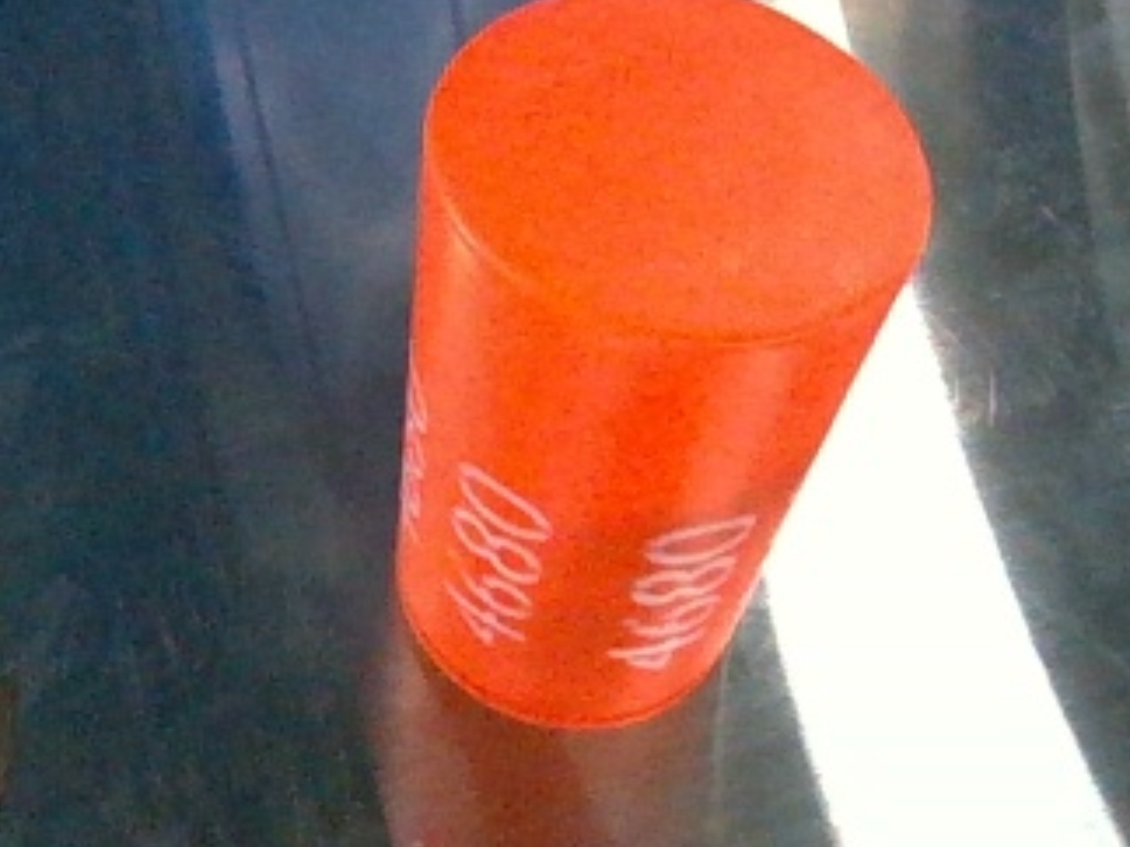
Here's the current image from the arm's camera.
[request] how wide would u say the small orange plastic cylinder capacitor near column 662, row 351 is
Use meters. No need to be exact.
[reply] 0.04m
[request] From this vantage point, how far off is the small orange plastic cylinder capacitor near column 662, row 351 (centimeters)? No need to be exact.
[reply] 12cm
